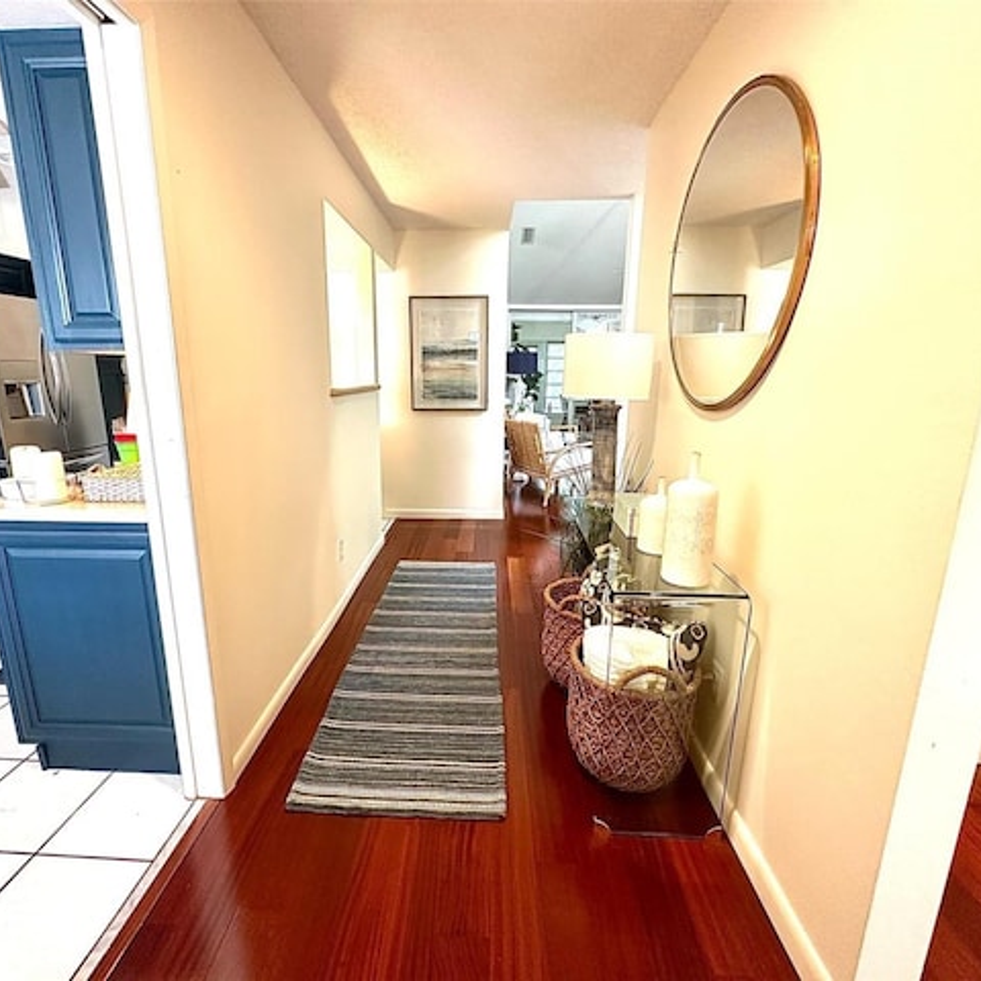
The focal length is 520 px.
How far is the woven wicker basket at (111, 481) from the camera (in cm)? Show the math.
Edges: (80, 483), (143, 483)
Real size ≈ 19.9 cm
Apparent size = 143 - 80 = 63 px
Distance from the camera = focal length * real size / apparent size = 520 * 19.9 / 63 = 164.3 cm
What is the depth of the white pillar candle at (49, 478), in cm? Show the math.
Edges: (49, 450), (53, 503)
Real size ≈ 16.8 cm
Apparent size = sqrt((53 - 49)^2 + (503 - 450)^2) = 53 px
Distance from the camera = focal length * real size / apparent size = 520 * 16.8 / 53 = 164.8 cm
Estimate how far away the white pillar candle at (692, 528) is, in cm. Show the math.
Edges: (694, 452), (686, 588)
Real size ≈ 38.2 cm
Apparent size = sqrt((694 - 686)^2 + (588 - 452)^2) = 136 px
Distance from the camera = focal length * real size / apparent size = 520 * 38.2 / 136 = 146.1 cm
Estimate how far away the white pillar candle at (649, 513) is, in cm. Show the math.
Edges: (662, 478), (656, 556)
Real size ≈ 25.5 cm
Apparent size = sqrt((662 - 656)^2 + (556 - 478)^2) = 78 px
Distance from the camera = focal length * real size / apparent size = 520 * 25.5 / 78 = 170.0 cm
